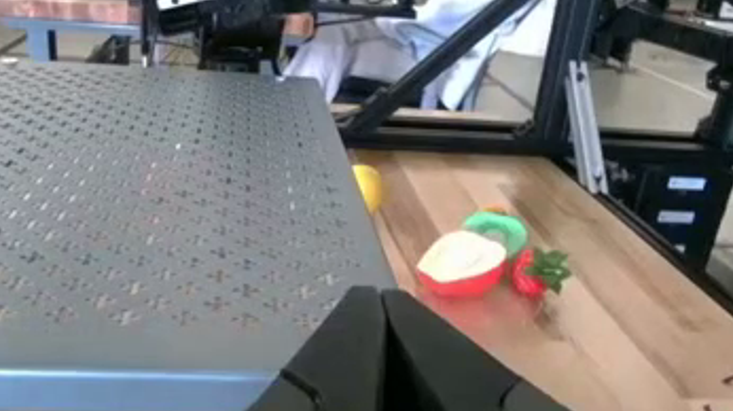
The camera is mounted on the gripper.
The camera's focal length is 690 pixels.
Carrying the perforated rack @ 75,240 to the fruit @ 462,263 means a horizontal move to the right in the frame.
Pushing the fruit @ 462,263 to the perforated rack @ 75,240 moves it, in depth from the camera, closer
